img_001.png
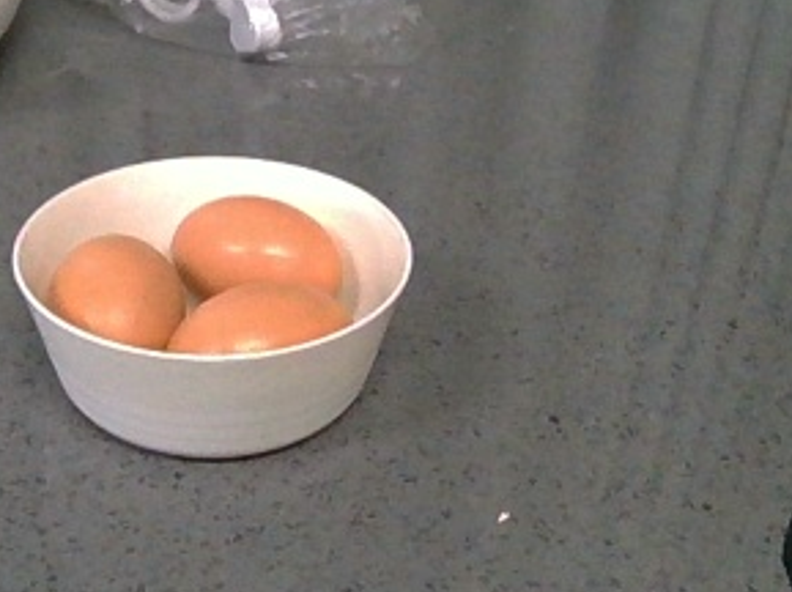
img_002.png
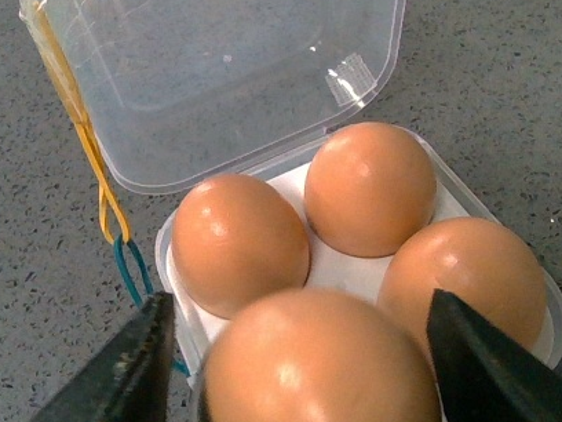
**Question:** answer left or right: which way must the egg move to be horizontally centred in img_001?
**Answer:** Right

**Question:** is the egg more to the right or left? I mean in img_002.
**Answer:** Right

